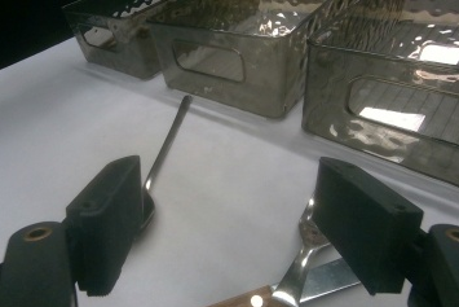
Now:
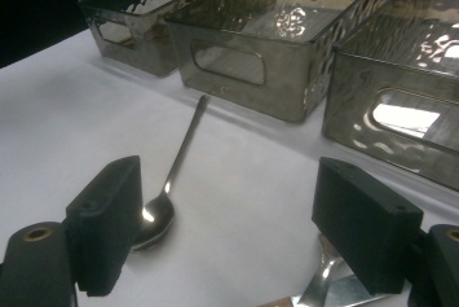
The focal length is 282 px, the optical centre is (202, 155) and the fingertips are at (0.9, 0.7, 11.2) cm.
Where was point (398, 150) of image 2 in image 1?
[376, 140]
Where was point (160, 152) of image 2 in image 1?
[143, 151]
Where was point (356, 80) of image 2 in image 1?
[331, 72]
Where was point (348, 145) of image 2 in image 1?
[328, 138]
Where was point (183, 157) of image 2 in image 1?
[165, 155]
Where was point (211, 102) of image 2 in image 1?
[193, 102]
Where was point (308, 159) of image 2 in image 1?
[289, 153]
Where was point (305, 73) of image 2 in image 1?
[283, 67]
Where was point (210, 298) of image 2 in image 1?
[189, 291]
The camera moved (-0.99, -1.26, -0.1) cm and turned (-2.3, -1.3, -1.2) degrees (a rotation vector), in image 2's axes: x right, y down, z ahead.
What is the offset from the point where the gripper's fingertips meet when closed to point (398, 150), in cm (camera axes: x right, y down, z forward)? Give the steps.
Same point in image 1: (376, 140)
Lens distortion: small
Without the rotation = (376, 140) rotated by (2.3, 1.3, 1.2) degrees = (386, 132)
Shift in y = 132 - 150 = -18 px
Pixels from centre = 132 - 155 = -23 px
Depth = (focal length * move down - pixels from centre * move ahead) / shift = (282 * (-1.26) - (-23) * (-0.1)) / (-18) = (-355.32 - 2.3) / (-18) = -357.62 / (-18) = 19.9 cm
Right of the camera = (x - centre x) * depth / focal length = (398 - 202) * 19.9 / 282 = 13.8 cm
Down from the camera = (y - centre y) * depth / focal length = (150 - 155) * 19.9 / 282 = -0.4 cm
Offset = (right, down, depth) - fingertips = (13.8, -0.4, 19.9) - (0.9, 0.7, 11.2) = (12.9, -1.1, 8.7) cm
Would closing now pinch that exact spot? no
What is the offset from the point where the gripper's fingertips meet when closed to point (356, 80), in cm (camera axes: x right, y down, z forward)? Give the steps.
Same point in image 1: (331, 72)
Lens distortion: small
Without the rotation = (331, 72) rotated by (2.3, 1.3, 1.2) degrees = (342, 61)
Shift in y = 61 - 80 = -19 px
Pixels from centre = 61 - 155 = -94 px
Depth = (focal length * move down - pixels from centre * move ahead) / shift = (282 * (-1.26) - (-94) * (-0.1)) / (-19) = (-355.32 - 9.4) / (-19) = -364.72 / (-19) = 19.2 cm
Right of the camera = (x - centre x) * depth / focal length = (356 - 202) * 19.2 / 282 = 10.5 cm
Down from the camera = (y - centre y) * depth / focal length = (80 - 155) * 19.2 / 282 = -5.1 cm
Offset = (right, down, depth) - fingertips = (10.5, -5.1, 19.2) - (0.9, 0.7, 11.2) = (9.6, -5.8, 8.0) cm
Would closing now pinch that exact spot? no
